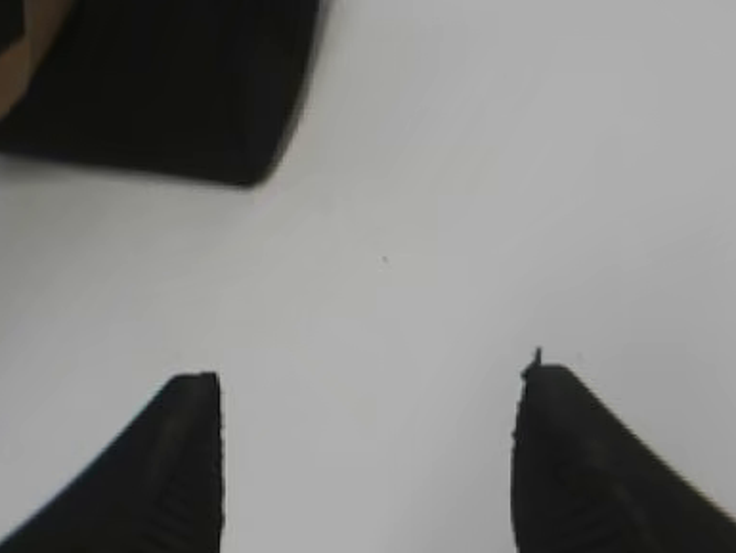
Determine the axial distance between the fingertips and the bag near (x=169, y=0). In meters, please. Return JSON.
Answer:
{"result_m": 0.314}
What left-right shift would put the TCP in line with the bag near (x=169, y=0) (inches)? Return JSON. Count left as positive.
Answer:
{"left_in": 3.2}
